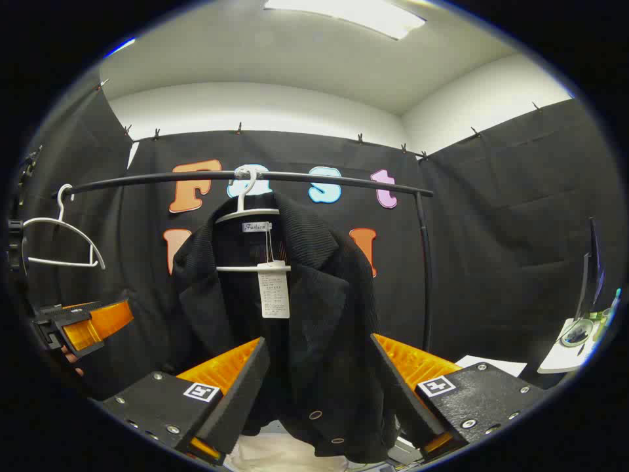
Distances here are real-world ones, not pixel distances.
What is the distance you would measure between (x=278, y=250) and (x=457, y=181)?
1731 millimetres

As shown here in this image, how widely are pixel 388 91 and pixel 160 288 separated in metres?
3.578

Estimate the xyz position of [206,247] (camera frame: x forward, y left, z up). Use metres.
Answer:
(0.345, 0.197, -0.023)

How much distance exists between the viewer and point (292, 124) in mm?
2022

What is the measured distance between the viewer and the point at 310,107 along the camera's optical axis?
217.1cm

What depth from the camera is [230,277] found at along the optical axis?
368 mm

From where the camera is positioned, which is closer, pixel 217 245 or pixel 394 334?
pixel 217 245

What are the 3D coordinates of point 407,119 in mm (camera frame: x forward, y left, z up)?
(2613, -1465, 2102)

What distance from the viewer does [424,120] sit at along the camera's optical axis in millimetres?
2250

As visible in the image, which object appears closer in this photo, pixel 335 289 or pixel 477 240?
pixel 335 289

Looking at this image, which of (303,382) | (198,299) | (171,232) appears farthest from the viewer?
(171,232)

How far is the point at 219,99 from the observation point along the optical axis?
1685 mm

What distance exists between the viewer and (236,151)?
1275 mm

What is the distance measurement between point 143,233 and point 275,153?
3.503 ft

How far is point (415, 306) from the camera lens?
52.98 inches

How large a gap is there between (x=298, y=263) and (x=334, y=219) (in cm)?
106.3

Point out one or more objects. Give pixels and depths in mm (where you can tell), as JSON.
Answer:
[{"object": "jacket", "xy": [299, 308], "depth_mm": 244}, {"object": "monitor", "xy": [591, 275]}]

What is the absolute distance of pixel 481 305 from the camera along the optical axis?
0.996 meters
